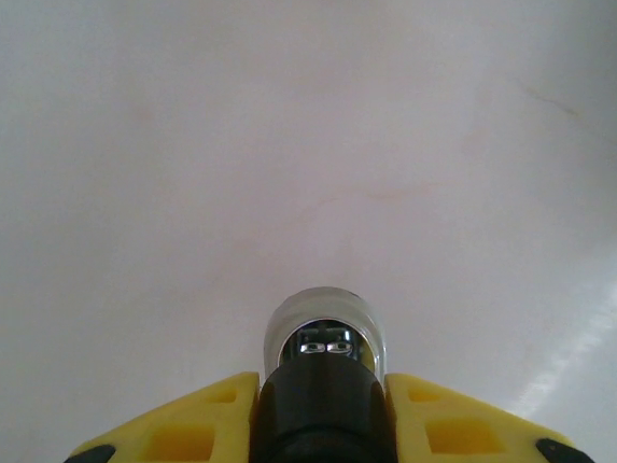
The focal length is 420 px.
> How far off is the spot at (99, 158) from whoever took this picture? [inches] Roughly is fine. Answer in a sentence.
I'd estimate 8 inches.
> Please tell me the depth of the spot at (600, 5) as seen from the camera. [inches] Roughly is fine. Tell me briefly.
Maybe 7 inches.
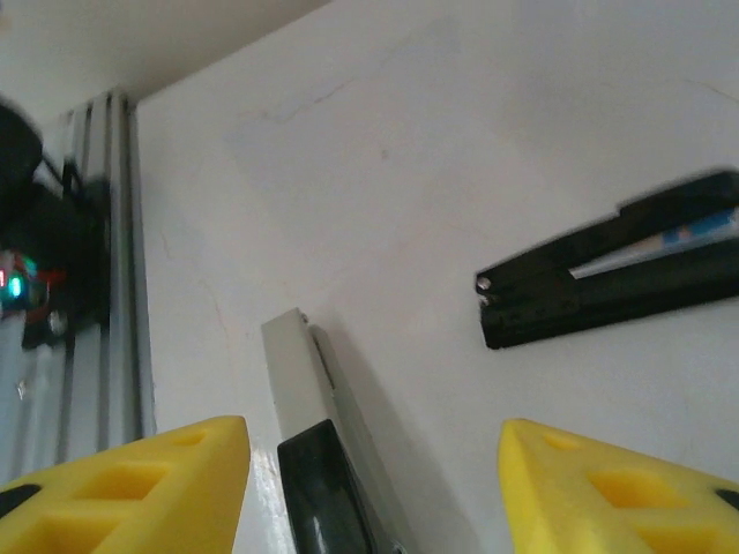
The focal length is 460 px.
> How far off is the spot at (434, 157) from whoever took this picture? [inches] Roughly is fine. Answer in a sentence.
I'd estimate 13 inches.
> Please tell me the depth of the spot at (288, 417) as seen from the camera. [inches] Roughly is fine. Tell me briefly.
Maybe 8 inches.
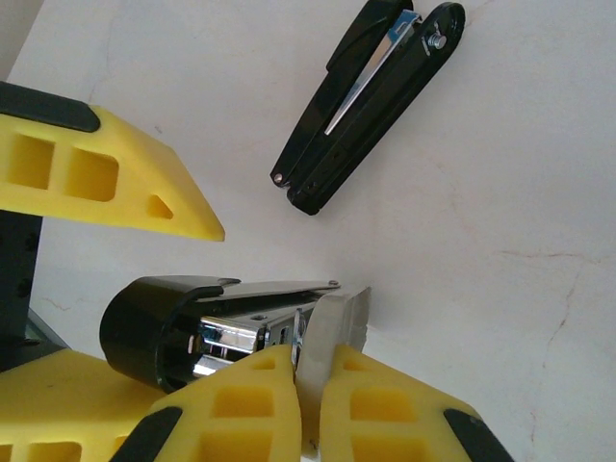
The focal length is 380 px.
> How far off is the spot at (611, 263) from whoever took this picture? [inches] Roughly is fine. Answer in a sentence.
I'd estimate 7 inches.
> Please tell me the depth of the spot at (195, 155) as seen from the camera. [inches] Roughly is fine. Tell me briefly.
Maybe 13 inches.
